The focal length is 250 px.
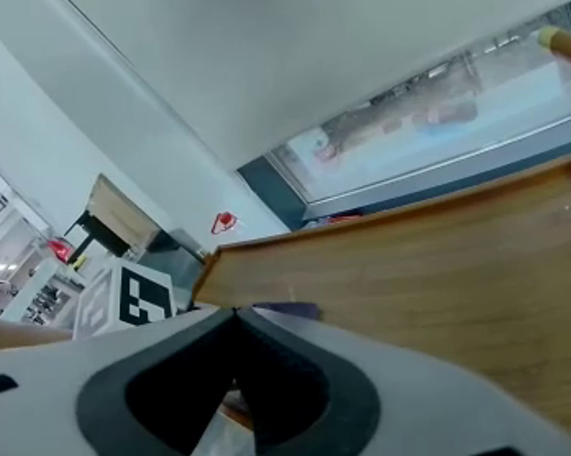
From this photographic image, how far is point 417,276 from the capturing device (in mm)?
271

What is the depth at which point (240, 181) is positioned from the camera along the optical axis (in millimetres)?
733

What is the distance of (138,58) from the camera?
0.455 metres

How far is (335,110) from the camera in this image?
43.8 cm

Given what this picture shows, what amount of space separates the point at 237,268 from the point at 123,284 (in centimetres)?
34.2

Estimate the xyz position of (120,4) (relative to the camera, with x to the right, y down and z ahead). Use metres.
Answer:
(-0.360, -0.504, 0.342)

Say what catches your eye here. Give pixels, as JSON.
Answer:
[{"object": "shelf", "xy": [491, 273]}]

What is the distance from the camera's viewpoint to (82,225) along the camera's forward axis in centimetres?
58.3

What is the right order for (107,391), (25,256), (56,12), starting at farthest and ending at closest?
(25,256) > (56,12) > (107,391)

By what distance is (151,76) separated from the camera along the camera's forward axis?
490mm

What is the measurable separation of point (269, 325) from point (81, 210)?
4.019 feet

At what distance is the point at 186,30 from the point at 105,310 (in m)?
0.524

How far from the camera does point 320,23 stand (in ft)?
1.054

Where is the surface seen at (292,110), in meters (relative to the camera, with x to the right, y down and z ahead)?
(0.020, -0.235, 0.467)

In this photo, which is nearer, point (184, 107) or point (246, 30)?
point (246, 30)

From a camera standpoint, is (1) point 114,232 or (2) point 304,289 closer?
(2) point 304,289

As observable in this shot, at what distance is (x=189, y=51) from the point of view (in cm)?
41.7

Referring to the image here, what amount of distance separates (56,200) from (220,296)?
4.077 ft
